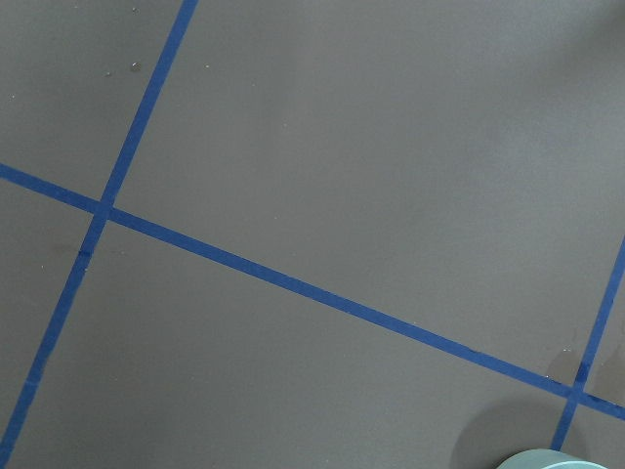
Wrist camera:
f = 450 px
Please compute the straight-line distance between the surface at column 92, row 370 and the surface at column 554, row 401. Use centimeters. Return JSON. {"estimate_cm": 36.6}
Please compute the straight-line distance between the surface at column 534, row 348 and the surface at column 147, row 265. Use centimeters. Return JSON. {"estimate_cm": 31.4}
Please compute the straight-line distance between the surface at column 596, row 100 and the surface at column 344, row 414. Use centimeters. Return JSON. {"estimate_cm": 32.9}
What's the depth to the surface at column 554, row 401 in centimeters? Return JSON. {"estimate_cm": 37.1}
